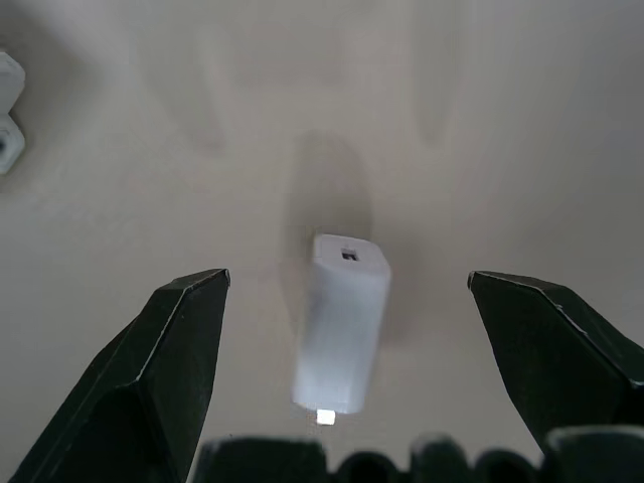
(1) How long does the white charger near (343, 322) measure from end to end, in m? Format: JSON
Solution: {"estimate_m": 0.055}
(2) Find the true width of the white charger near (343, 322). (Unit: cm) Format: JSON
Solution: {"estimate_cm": 2.3}
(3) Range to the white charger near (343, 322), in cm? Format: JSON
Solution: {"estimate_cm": 11.7}
